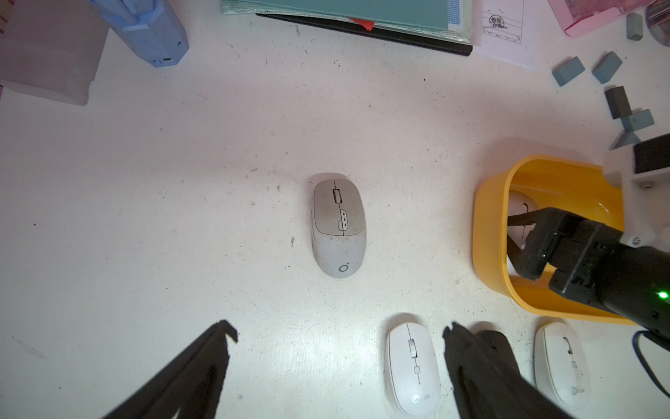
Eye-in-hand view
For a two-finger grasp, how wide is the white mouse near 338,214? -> To fit around the white mouse near 338,214, the fingers should spread 6 centimeters.
